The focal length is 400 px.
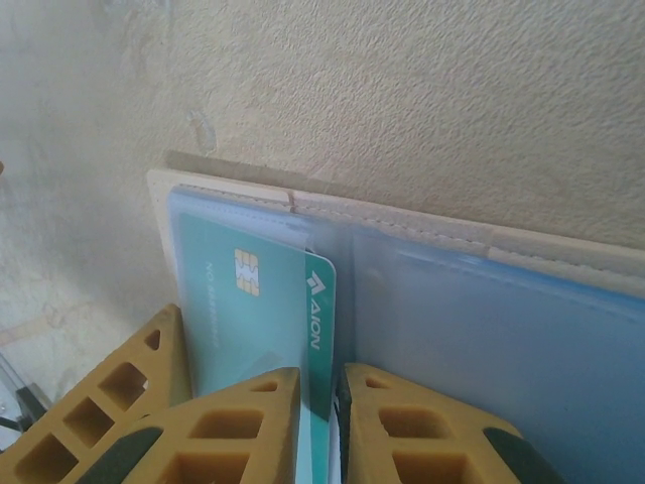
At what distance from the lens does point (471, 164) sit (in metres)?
0.066

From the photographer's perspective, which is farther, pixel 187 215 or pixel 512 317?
pixel 187 215

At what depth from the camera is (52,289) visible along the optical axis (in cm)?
25.8

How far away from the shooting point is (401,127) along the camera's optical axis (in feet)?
0.238

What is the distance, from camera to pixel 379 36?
0.071 m

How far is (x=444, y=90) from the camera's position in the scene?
0.216 ft

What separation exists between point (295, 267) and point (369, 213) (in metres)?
0.021

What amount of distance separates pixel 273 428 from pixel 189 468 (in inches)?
0.54

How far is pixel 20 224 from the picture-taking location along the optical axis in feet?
0.879

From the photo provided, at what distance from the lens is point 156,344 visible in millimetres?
124

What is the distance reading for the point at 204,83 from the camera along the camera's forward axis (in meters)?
0.105

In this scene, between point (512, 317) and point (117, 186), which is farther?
point (117, 186)

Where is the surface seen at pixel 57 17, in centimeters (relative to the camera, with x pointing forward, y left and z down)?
(15.1, 10.1, -8.5)

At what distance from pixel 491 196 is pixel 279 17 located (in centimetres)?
5.7

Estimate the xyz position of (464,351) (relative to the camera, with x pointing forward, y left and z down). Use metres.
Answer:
(0.075, -0.027, 0.021)

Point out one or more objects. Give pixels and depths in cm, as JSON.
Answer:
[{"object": "card holder", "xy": [423, 237], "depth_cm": 7.5}, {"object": "teal credit card", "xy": [319, 303], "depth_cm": 8.8}]

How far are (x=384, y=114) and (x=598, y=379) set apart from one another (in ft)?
0.185

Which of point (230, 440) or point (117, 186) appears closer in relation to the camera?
point (230, 440)
